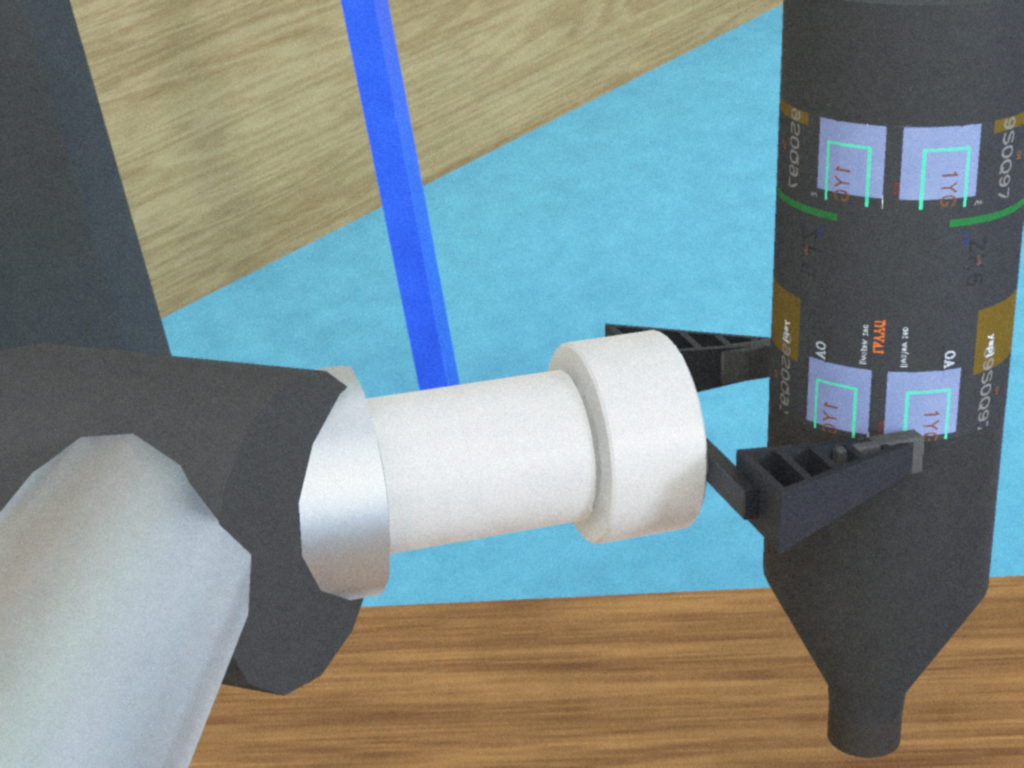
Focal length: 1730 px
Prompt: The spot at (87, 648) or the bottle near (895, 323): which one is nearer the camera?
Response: The spot at (87, 648)

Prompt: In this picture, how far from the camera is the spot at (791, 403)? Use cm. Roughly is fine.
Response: 64 cm

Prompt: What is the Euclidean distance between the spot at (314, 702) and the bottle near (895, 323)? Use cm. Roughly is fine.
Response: 40 cm

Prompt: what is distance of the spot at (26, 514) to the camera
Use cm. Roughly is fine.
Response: 48 cm

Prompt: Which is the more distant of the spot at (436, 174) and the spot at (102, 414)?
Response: The spot at (436, 174)

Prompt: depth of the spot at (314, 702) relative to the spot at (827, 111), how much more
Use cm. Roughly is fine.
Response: 29 cm

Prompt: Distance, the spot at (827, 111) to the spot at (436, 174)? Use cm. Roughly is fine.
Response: 282 cm

